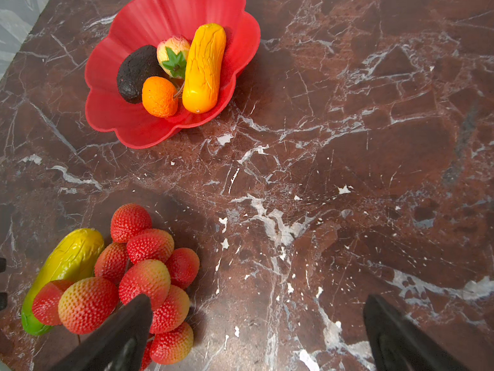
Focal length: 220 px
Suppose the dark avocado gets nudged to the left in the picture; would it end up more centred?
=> no
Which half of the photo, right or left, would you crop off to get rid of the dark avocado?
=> left
